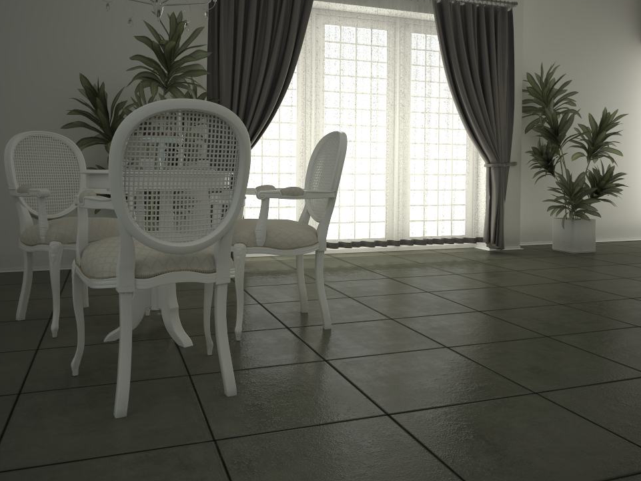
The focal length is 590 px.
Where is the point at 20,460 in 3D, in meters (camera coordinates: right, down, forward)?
(-0.85, 0.62, 1.73)

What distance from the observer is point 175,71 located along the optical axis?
452cm

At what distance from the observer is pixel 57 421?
1988 millimetres

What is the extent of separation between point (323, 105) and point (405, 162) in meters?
1.08

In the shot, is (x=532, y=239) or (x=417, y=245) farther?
(x=532, y=239)

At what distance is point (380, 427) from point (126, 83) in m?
4.12

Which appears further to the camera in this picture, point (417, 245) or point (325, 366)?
point (417, 245)

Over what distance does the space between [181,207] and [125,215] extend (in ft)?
10.5

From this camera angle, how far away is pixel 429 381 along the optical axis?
2374 millimetres

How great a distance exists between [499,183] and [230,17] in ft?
10.3

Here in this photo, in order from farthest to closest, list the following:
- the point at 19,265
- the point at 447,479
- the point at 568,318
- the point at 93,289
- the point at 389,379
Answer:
the point at 19,265
the point at 93,289
the point at 568,318
the point at 389,379
the point at 447,479

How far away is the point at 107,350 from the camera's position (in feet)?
9.08

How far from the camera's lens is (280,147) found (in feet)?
18.2

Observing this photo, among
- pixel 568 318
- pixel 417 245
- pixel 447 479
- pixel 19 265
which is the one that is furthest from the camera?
pixel 417 245

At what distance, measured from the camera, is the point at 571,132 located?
23.2 ft

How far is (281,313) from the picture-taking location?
3.51 metres

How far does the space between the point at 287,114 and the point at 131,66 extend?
1.44m

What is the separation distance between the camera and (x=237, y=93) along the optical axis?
510cm

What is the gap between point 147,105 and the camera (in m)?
1.85

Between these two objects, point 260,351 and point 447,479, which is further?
point 260,351

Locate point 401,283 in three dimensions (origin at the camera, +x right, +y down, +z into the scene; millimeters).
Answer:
(616, 320, 4490)

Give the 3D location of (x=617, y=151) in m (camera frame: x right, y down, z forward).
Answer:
(3.23, -0.97, 6.32)

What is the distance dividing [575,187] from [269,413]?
5.18 metres
